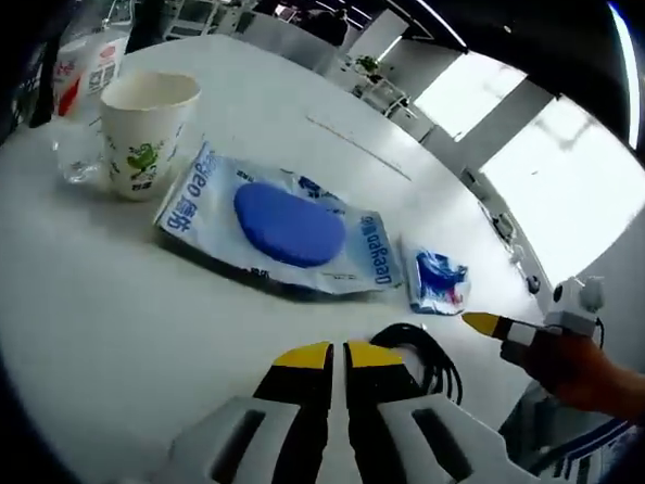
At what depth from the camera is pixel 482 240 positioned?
0.673m

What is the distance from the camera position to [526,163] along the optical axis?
5.749 ft

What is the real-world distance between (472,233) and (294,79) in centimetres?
71.8

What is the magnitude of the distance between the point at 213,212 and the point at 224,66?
43.3cm

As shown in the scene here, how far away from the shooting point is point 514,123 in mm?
1875

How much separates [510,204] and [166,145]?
9.388ft

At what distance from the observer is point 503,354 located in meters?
0.181

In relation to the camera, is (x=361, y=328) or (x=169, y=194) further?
(x=361, y=328)

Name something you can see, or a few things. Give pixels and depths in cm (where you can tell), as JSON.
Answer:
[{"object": "blue-lidded wipes packet", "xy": [283, 228], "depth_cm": 18.6}, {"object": "white bench", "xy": [115, 298]}, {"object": "paper cup", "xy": [143, 130]}]

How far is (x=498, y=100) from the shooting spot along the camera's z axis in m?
2.123

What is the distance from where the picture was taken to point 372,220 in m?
0.253

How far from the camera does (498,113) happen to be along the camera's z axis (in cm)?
207.7

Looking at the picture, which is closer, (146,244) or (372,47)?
(146,244)

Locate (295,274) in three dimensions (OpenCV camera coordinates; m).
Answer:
(-0.020, 0.024, 0.169)

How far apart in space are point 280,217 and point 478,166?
3.113 m

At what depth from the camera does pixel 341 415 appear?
126mm

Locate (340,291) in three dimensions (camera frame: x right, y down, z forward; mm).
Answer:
(14, 39, 179)
